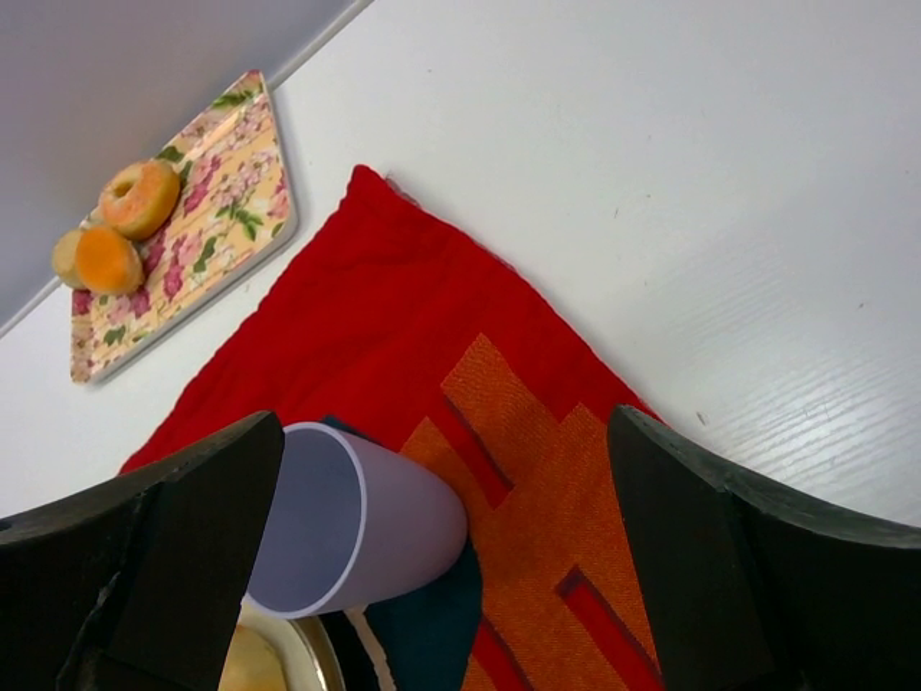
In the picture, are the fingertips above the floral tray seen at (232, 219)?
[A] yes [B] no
[B] no
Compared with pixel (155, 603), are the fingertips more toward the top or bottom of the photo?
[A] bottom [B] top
[B] top
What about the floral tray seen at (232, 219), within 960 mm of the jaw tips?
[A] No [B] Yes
[B] Yes
